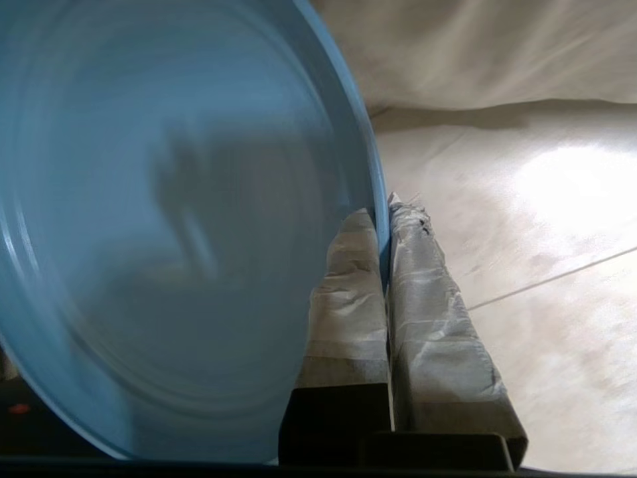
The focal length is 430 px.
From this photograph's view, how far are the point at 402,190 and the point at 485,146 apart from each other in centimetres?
15.1

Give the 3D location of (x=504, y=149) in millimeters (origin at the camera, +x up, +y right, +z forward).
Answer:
(144, 299, 662)

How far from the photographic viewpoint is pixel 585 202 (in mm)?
637

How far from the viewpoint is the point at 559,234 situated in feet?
2.152

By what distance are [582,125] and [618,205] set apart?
136 mm

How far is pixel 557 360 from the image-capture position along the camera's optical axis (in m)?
0.686

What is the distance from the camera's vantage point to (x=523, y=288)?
686mm

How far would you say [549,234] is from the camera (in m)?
0.660

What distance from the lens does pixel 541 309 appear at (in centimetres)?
68.2

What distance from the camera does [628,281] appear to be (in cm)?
63.4

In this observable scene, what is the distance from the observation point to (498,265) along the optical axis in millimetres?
694

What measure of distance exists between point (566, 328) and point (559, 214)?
19.1cm

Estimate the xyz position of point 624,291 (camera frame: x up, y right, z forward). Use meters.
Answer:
(-0.084, 0.485, 0.638)

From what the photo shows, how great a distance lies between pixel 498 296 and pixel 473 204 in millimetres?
162

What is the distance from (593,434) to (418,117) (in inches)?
24.16

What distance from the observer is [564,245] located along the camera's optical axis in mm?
656

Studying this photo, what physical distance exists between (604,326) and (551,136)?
0.318 meters

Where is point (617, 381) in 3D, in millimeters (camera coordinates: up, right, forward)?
(-235, 492, 661)
